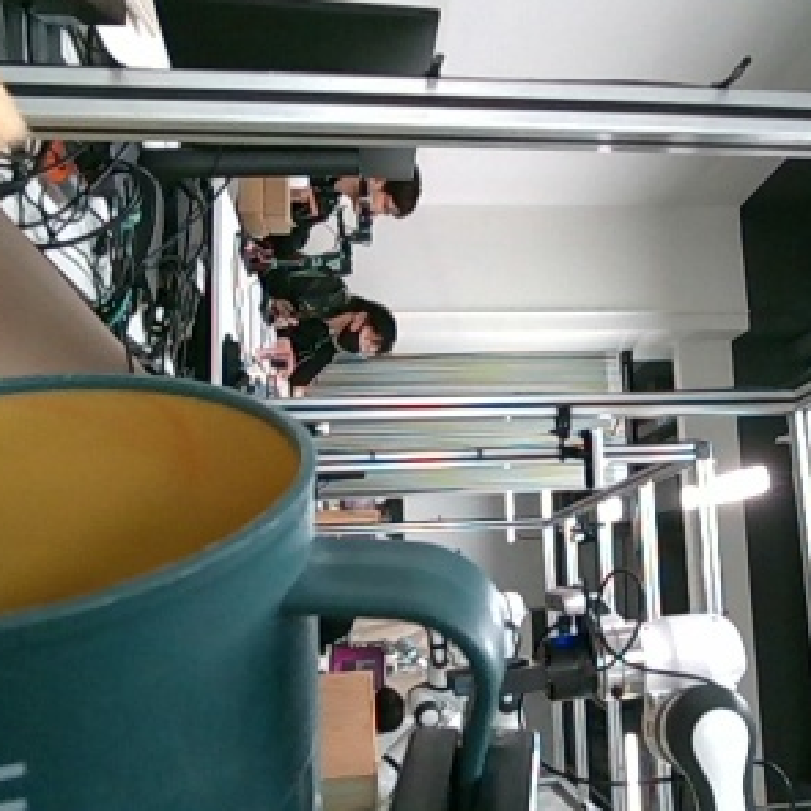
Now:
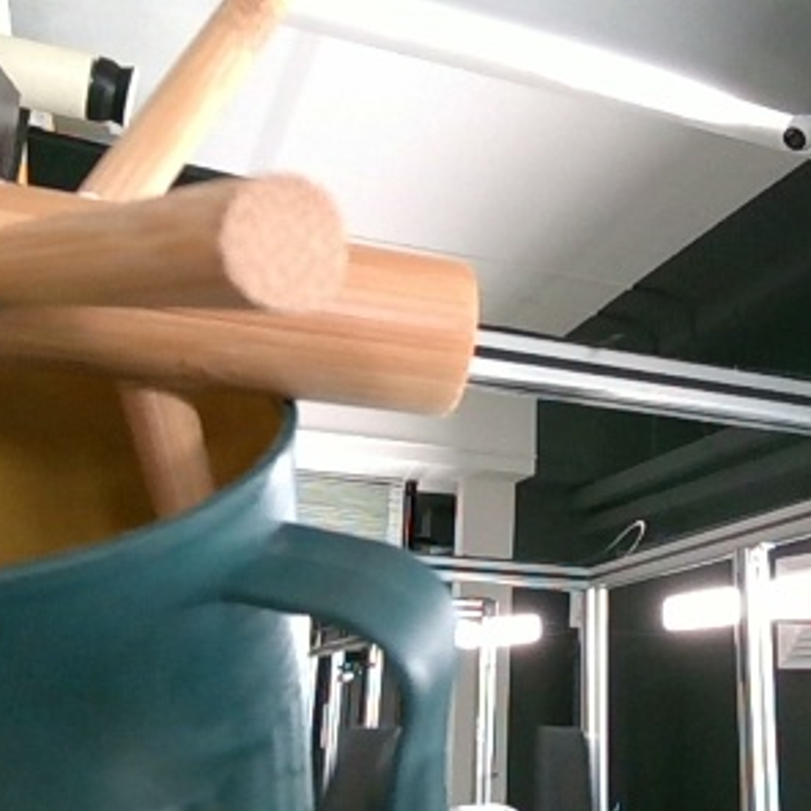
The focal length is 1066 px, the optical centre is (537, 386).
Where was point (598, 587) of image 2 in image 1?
[805, 409]
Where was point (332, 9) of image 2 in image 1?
out of view
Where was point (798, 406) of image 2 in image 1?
out of view
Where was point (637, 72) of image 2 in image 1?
out of view
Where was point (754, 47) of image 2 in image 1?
out of view
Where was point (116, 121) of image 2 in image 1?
out of view
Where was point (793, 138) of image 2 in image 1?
out of view
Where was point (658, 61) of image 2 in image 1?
out of view
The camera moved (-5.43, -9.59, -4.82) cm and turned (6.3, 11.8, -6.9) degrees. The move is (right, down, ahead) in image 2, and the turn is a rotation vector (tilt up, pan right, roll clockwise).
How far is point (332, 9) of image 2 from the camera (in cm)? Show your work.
Match in image 1: out of view, so can't triangulate
Depth ≈ 326.7 cm
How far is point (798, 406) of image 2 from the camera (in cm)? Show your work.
Match in image 1: out of view, so can't triangulate
Depth ≈ 96.0 cm
